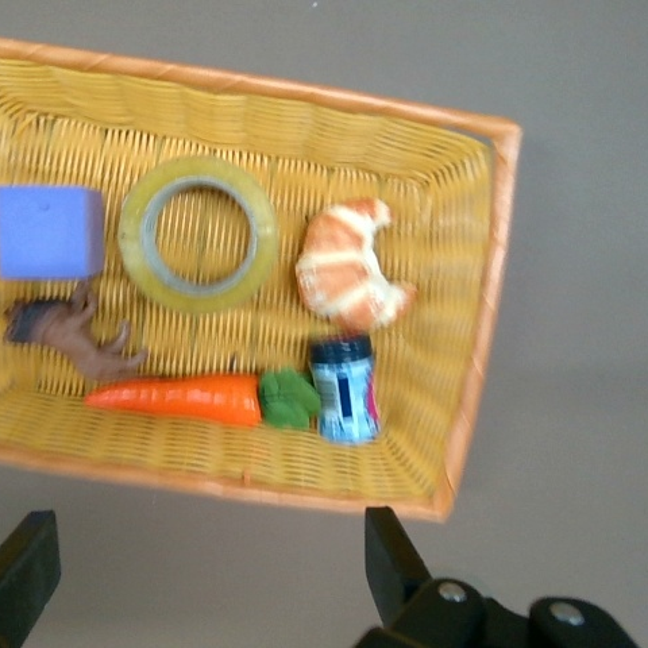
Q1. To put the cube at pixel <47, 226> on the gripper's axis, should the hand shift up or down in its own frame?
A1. up

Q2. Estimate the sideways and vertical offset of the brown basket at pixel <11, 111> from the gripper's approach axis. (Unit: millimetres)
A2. left by 162 millimetres, up by 192 millimetres

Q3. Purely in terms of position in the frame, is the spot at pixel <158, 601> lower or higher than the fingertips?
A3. lower

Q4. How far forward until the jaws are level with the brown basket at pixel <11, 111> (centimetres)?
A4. 24.7 centimetres

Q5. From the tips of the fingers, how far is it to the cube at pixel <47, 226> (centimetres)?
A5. 25.9 centimetres

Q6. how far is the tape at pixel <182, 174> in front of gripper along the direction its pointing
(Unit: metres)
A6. 0.218 metres

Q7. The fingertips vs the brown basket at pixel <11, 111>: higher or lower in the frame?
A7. lower

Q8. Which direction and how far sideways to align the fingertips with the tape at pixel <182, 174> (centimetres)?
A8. left by 3.2 centimetres

